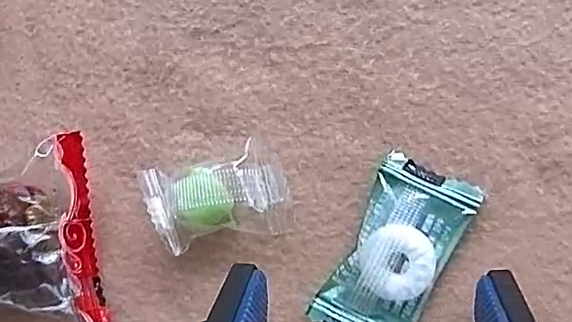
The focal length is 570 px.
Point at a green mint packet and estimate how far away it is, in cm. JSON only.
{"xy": [415, 218], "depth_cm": 13.3}
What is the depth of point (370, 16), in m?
0.149
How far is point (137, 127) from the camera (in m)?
0.157
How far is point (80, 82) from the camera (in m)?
0.164
